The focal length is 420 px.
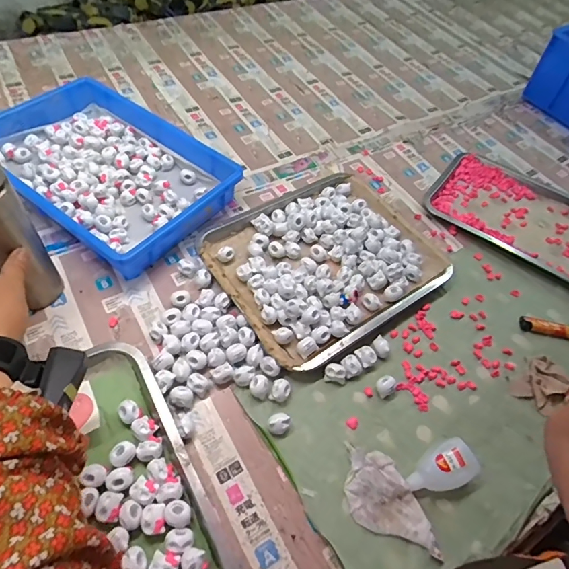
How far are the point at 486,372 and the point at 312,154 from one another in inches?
18.28

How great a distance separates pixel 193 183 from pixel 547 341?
572mm

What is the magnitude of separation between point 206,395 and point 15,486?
24.7cm

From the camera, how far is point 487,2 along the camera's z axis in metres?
1.037

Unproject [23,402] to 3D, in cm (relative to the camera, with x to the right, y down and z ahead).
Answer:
(-18.6, 8.4, 29.7)

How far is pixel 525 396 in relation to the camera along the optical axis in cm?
52.0

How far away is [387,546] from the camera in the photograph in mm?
416

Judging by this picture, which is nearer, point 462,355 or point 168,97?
point 462,355

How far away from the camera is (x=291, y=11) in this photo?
40.43 inches

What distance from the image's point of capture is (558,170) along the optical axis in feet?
2.583

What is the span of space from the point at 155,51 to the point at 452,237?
725 millimetres

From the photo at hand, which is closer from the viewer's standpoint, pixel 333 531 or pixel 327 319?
pixel 333 531

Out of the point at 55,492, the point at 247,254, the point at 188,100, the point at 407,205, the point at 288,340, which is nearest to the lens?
the point at 55,492

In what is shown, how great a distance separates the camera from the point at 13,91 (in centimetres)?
77.6

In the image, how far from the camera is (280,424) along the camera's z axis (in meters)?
0.461

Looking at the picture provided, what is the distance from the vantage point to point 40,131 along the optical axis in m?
0.697

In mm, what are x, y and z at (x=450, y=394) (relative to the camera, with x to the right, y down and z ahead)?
(205, 136, 516)

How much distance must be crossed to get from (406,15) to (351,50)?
0.757ft

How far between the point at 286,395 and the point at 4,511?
11.50 inches

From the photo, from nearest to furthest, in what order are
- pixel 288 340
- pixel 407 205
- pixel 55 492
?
pixel 55 492
pixel 288 340
pixel 407 205

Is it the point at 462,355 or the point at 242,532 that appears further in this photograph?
the point at 462,355

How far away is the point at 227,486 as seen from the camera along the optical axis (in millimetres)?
435

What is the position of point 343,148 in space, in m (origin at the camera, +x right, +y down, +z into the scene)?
(0.109, -0.252, 0.771)
